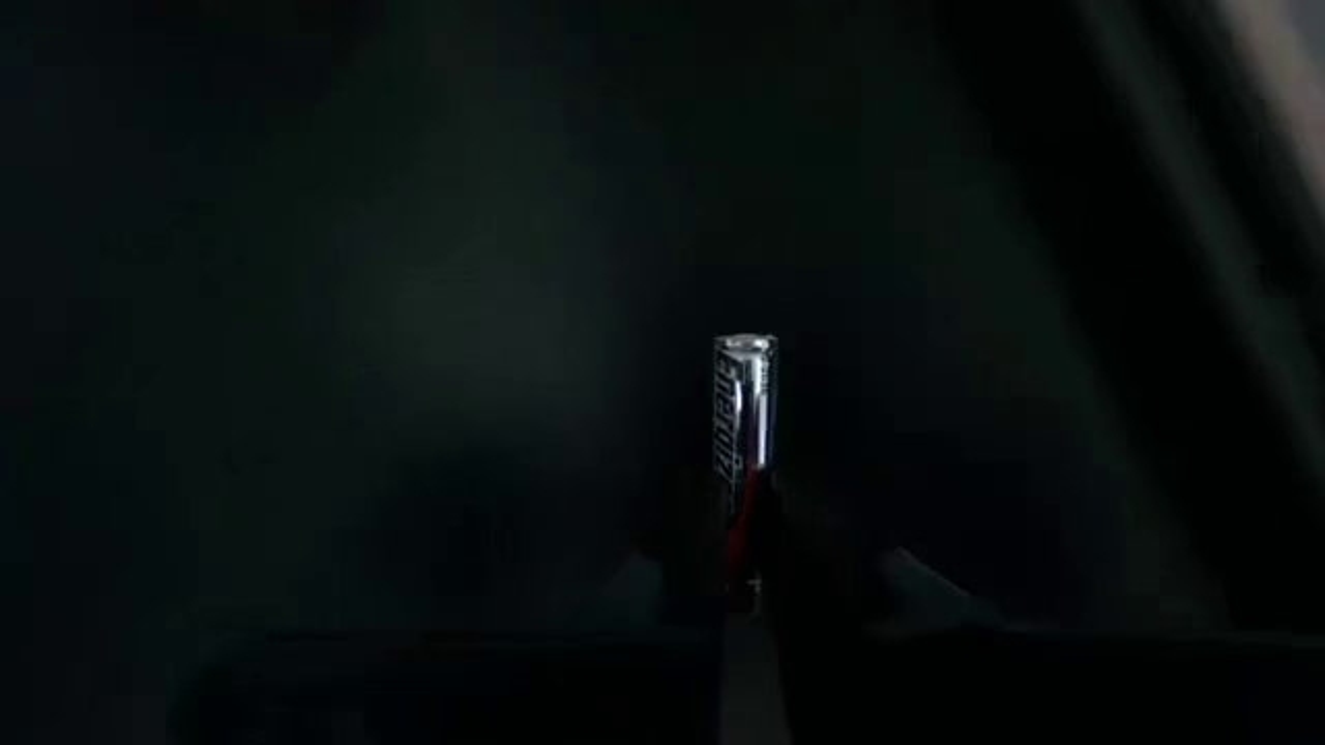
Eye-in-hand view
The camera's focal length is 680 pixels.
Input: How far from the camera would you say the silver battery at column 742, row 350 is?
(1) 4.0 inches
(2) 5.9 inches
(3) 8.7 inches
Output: 1
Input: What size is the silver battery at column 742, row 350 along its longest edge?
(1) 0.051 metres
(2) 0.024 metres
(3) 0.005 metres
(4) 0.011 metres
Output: 2
